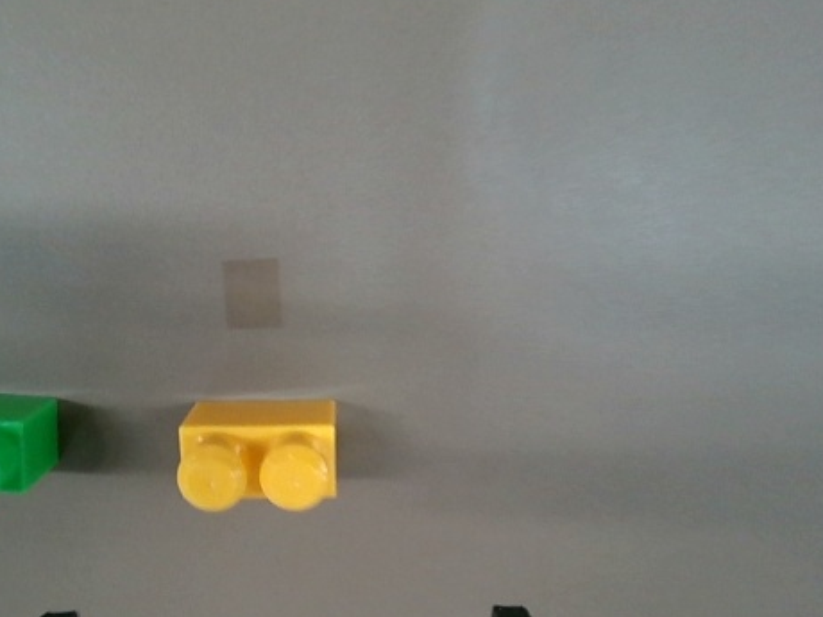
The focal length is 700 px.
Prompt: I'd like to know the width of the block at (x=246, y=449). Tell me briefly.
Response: The span of the block at (x=246, y=449) from edge to edge is 6.0cm.

